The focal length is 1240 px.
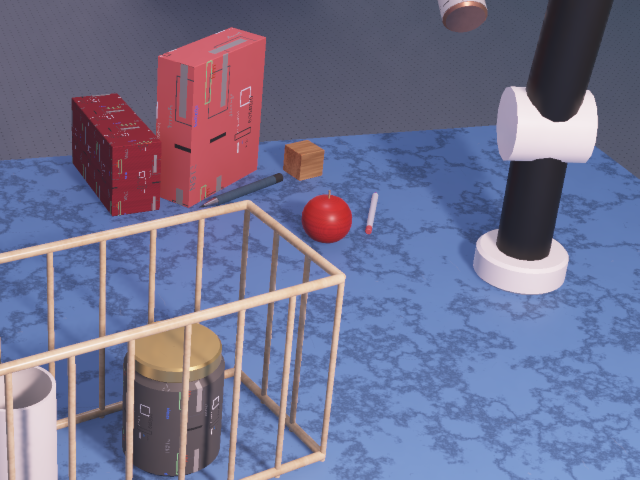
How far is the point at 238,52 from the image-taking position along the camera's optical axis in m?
1.55

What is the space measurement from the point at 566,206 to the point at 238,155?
444 millimetres

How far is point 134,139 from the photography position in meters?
1.51

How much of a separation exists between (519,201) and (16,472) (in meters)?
0.67

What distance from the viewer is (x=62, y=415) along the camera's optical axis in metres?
1.17

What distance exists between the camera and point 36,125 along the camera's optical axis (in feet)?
11.46

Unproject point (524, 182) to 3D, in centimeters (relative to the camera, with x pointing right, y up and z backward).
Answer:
(23.1, 6.5, -140.3)

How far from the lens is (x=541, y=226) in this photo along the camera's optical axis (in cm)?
142.4

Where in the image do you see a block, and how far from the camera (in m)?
(303, 160), 1.650 m

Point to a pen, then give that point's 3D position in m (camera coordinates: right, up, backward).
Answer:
(371,213), at (0.065, 0.034, -1.577)

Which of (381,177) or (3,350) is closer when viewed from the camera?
(3,350)

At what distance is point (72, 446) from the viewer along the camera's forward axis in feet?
3.14

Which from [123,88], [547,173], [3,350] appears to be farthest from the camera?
[123,88]

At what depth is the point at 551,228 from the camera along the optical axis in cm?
143.6

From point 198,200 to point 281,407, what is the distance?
1.812ft

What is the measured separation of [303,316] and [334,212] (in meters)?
0.38

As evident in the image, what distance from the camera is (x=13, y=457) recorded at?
36.53 inches

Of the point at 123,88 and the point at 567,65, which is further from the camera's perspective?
the point at 123,88

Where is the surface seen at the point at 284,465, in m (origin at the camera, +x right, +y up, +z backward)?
(-0.032, -0.202, -1.112)
